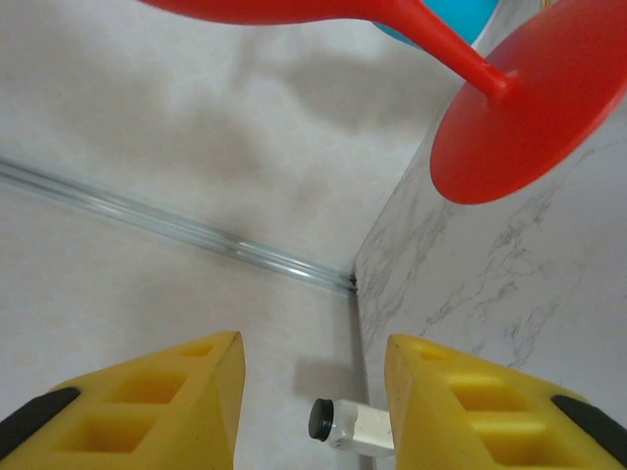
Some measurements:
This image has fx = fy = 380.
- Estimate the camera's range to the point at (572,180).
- 32.5 centimetres
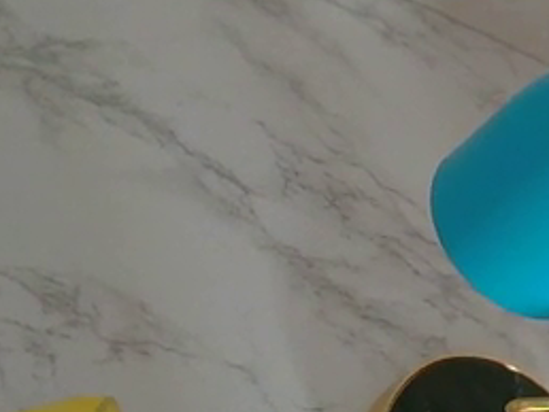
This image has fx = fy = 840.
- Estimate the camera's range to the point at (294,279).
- 46.4 centimetres
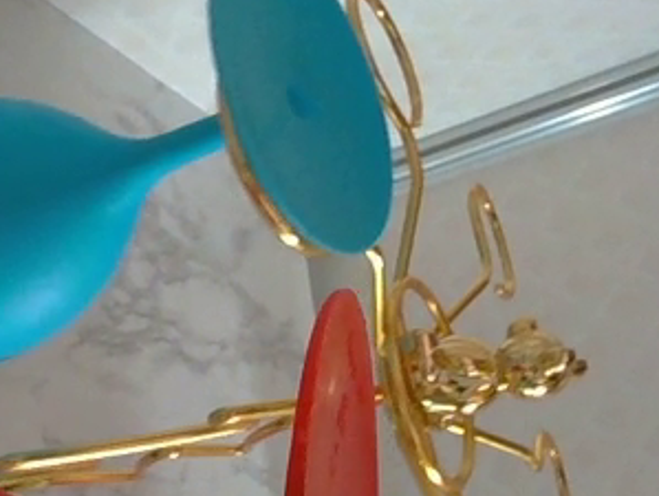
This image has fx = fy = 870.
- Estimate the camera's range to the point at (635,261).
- 85.1 centimetres
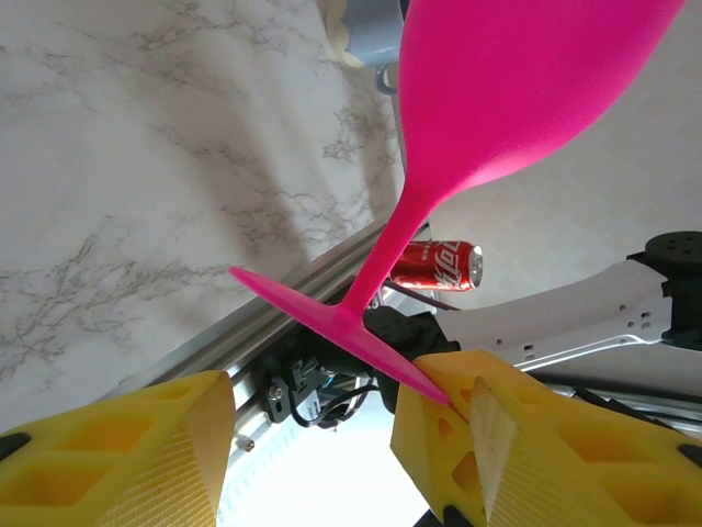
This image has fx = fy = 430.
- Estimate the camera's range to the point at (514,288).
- 67.0 centimetres
